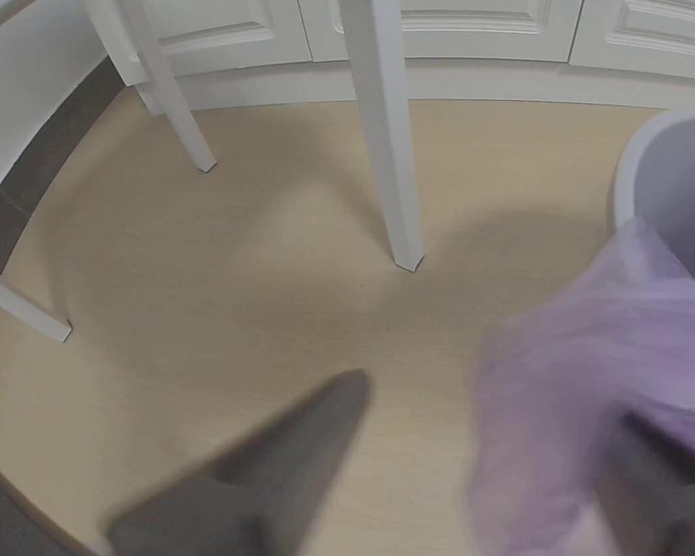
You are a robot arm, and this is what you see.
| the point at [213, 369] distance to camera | 15.3 inches |
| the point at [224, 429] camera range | 14.0 inches |
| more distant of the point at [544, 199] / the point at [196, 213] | the point at [196, 213] |
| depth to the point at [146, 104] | 25.4 inches |
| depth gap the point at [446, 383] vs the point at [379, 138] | 3.8 inches |
